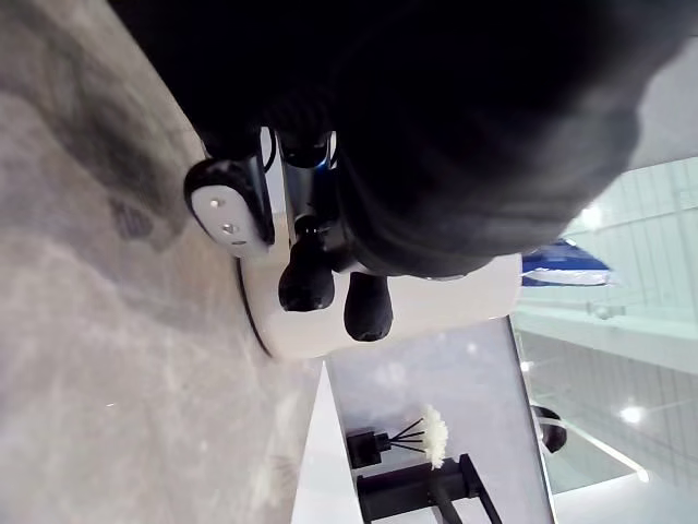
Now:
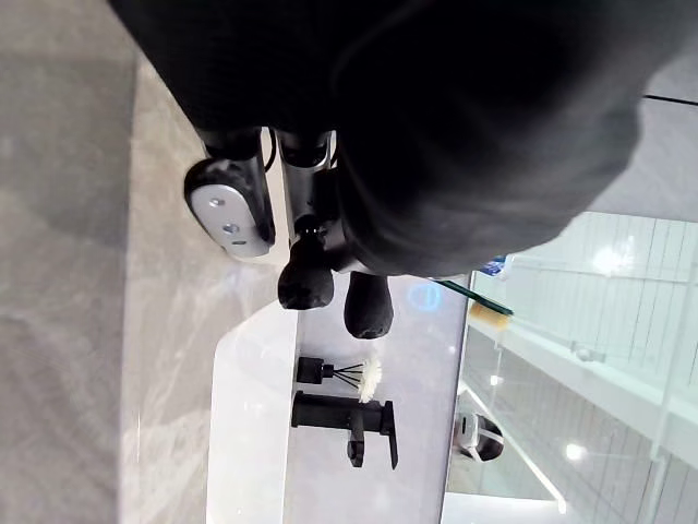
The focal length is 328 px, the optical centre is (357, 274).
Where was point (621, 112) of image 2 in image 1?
on the gripper
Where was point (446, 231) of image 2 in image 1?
on the gripper
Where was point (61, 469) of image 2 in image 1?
out of view
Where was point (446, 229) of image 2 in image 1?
on the gripper
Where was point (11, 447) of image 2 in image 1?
out of view
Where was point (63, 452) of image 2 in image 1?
out of view
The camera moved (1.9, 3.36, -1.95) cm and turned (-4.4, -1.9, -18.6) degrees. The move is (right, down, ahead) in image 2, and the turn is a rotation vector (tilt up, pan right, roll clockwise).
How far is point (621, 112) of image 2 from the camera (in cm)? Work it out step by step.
Same point in image 1: it moves with the camera, so can't triangulate
Depth by eye ≈ 4.3 cm
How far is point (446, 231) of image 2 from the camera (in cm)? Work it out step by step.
Same point in image 1: it moves with the camera, so can't triangulate
Depth by eye ≈ 6.0 cm
